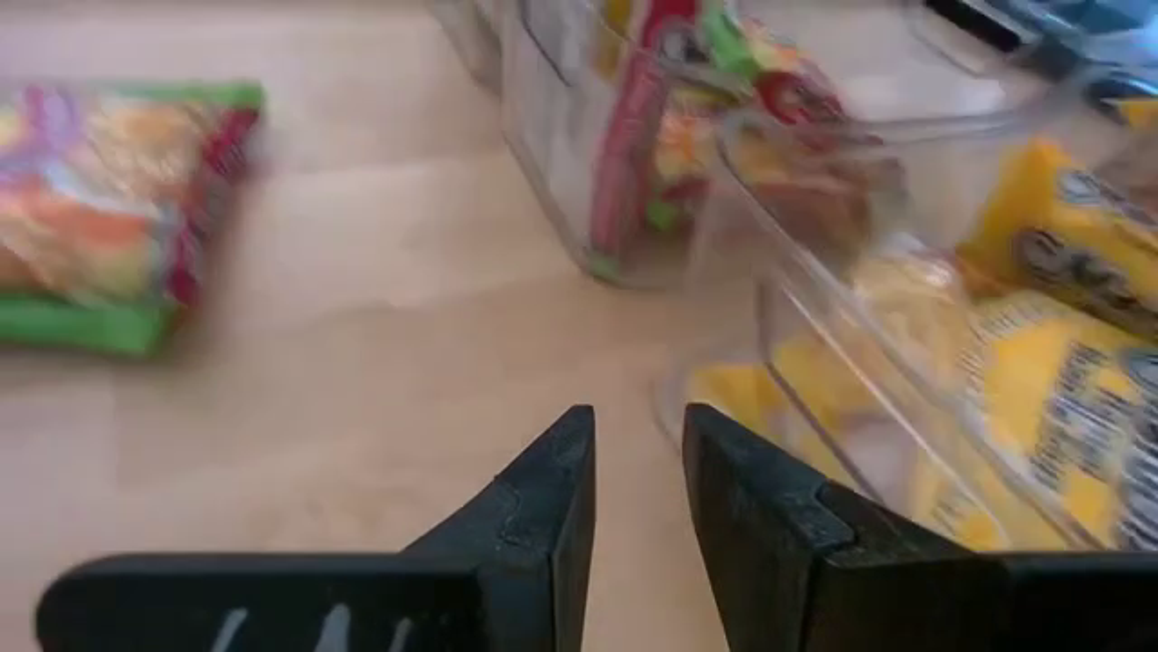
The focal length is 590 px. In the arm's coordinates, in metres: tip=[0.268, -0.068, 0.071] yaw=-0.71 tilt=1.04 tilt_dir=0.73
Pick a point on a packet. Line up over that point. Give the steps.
Packet: pixel (122, 154)
Spot straight below the gripper: (558, 575)
Offset right in the picture ≈ -0.165 m
Offset up in the picture ≈ 0.125 m
Picture right, in the arm's axes = (cos(yaw), sin(yaw)) = (cos(-0.71), sin(-0.71)) = (0.758, -0.652)
Picture up, in the arm's axes = (-sin(yaw), cos(yaw)) = (0.652, 0.758)
Move = offset right × picture right + offset up × picture up = -0.165 × (0.758, -0.652) + 0.125 × (0.652, 0.758) = (-0.044, 0.202) m
New position = tip + move = (0.268, -0.068) + (-0.044, 0.202) = (0.224, 0.134) m
Distance to move = √((-0.044)² + 0.202²) = 0.207 m
Lined up to begin with (within 0.02 m)? 0.207 ≥ 0.02, so no
